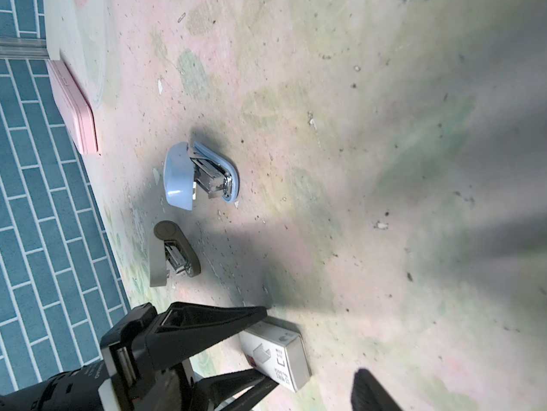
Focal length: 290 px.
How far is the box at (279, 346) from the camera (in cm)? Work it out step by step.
True size ≈ 3.6 cm
Opposite edges: (263, 373), (290, 330)
Size in the image = √((290 − 263)² + (373 − 330)²) = 51 px
Depth = focal length × true size ÷ size in the image = 290 × 3.6 ÷ 51 = 20.5 cm
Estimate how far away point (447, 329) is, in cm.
11.7
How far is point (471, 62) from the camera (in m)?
0.090
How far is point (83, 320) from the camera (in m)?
0.728
